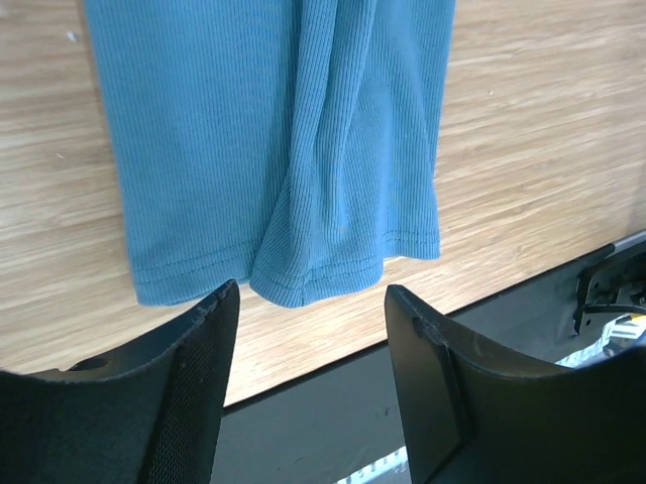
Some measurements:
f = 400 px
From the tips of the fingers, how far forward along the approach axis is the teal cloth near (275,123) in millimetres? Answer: 77 millimeters
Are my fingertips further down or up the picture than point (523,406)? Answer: up
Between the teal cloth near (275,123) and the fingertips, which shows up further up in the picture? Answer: the teal cloth near (275,123)
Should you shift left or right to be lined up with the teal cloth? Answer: left
